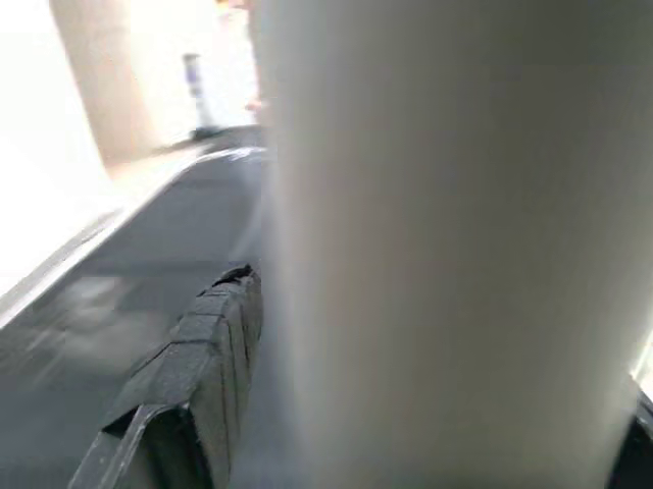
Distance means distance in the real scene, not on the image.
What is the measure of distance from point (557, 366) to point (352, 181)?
3.6cm

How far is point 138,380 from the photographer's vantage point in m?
0.064

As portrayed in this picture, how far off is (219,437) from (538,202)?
5.8cm

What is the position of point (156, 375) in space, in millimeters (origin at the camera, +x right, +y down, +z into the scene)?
(-27, 21, 64)

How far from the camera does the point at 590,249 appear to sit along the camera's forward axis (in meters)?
0.045

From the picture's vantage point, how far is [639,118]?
0.135 ft

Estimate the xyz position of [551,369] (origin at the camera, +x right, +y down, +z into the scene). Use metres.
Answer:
(0.029, 0.017, 0.053)

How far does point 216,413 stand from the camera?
66 millimetres

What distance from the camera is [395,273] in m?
0.048

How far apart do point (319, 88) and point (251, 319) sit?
5.8cm

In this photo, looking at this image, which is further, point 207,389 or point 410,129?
point 207,389

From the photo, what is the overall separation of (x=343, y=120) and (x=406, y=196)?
0.40 inches

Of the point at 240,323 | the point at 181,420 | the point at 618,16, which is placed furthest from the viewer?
the point at 240,323

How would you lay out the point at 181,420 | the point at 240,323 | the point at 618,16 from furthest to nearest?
the point at 240,323 > the point at 181,420 > the point at 618,16

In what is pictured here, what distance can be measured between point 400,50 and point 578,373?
47 mm

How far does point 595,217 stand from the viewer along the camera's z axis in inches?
1.74

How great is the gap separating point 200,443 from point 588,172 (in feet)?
0.203

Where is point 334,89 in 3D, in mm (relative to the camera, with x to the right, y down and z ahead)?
(1, -15, 42)

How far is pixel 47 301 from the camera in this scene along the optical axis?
33.9cm

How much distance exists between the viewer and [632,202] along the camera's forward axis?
0.146 ft

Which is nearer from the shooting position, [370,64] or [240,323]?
[370,64]

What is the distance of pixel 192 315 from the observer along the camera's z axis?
0.077 m
